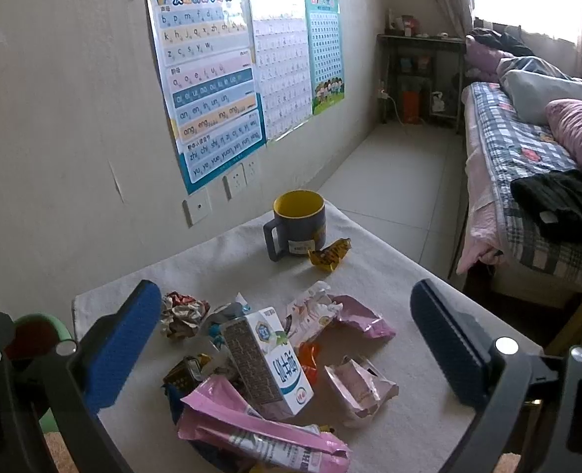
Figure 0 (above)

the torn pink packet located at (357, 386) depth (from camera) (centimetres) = 29.5
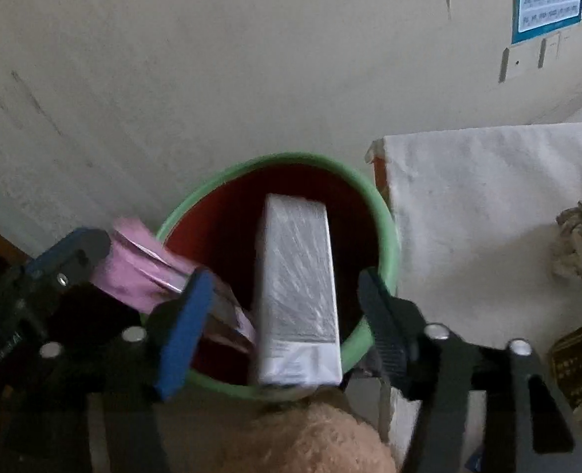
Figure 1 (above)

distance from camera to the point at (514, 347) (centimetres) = 6.6
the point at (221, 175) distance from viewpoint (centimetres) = 33.3
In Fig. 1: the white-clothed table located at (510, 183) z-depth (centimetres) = 24.3
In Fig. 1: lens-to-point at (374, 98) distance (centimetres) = 43.2
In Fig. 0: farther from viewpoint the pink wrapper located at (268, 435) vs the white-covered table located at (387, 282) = white-covered table
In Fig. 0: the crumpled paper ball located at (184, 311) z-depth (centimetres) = 37.9
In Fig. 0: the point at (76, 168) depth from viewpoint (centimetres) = 50.8
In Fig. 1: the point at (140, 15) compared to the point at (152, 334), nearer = point at (152, 334)
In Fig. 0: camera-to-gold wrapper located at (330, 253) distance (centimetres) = 47.8
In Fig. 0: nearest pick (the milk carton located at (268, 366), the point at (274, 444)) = point at (274, 444)
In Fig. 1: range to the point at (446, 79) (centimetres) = 44.0
